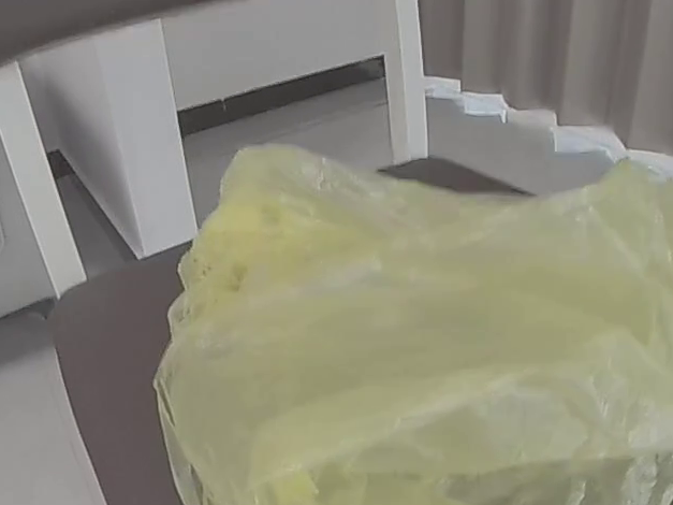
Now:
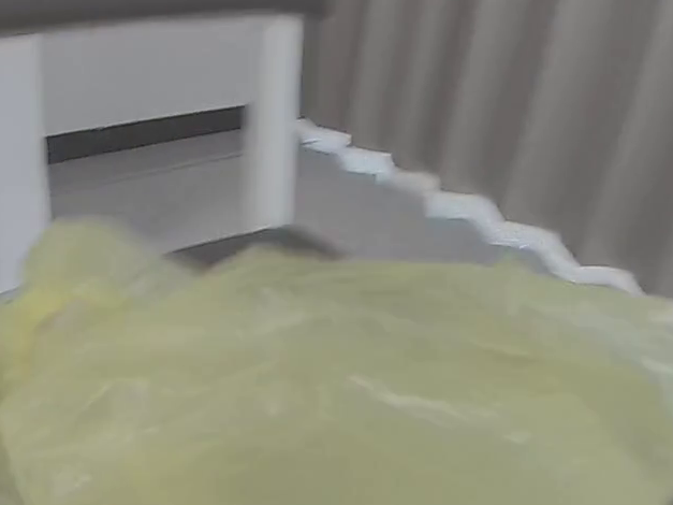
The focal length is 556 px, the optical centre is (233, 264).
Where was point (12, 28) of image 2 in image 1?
[188, 4]
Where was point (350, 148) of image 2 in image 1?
[466, 93]
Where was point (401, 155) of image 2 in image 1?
[518, 95]
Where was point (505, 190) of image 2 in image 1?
[628, 121]
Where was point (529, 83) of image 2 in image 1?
[642, 9]
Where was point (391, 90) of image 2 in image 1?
[500, 35]
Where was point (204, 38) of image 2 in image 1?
[311, 1]
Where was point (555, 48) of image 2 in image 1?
out of view
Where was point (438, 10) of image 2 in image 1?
out of view
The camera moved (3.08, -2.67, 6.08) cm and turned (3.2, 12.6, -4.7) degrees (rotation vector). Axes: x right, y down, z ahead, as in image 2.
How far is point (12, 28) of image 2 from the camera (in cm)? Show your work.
In image 1: (188, 4)
Lens distortion: too large to triangulate
Estimated depth ≈ 28.6 cm
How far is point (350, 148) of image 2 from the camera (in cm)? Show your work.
In image 1: (466, 93)
Lens distortion: too large to triangulate
Estimated depth ≈ 186.7 cm
